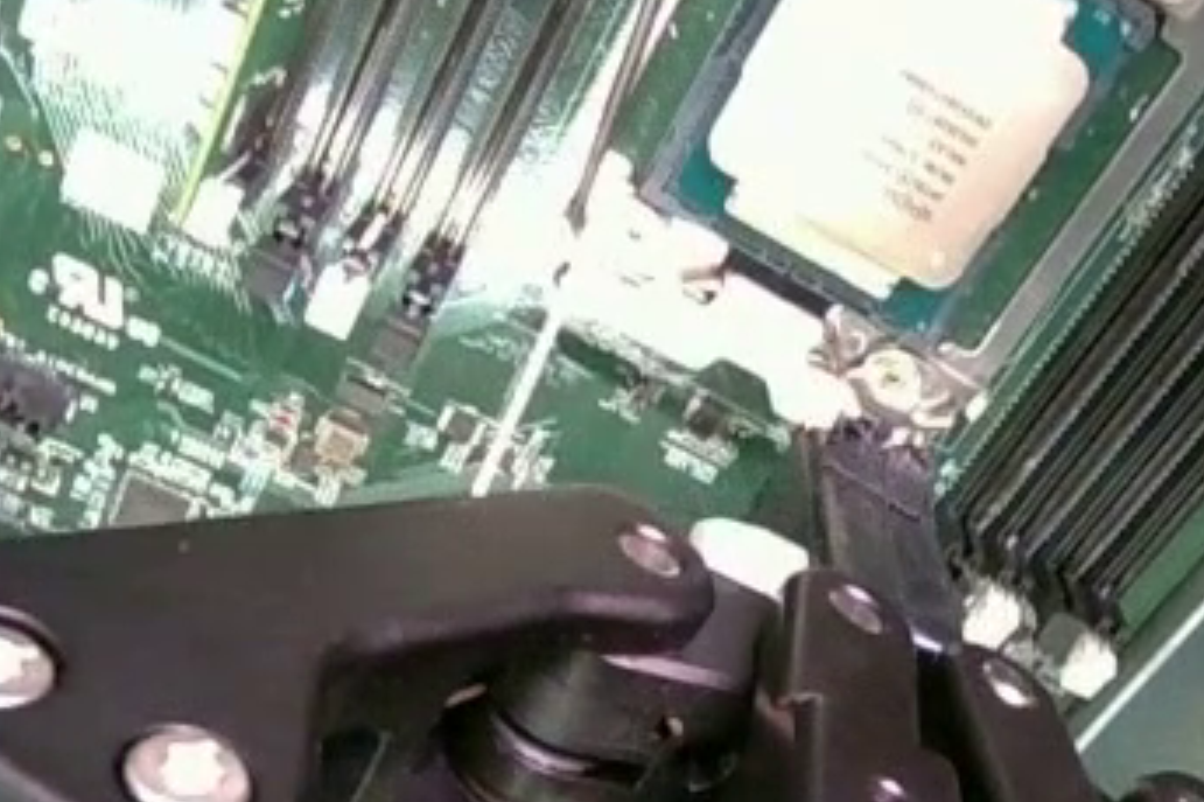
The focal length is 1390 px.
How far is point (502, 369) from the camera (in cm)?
22.3
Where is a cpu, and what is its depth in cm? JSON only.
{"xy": [922, 85], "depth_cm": 19.1}
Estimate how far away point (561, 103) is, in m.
0.198
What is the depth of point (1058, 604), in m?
0.231
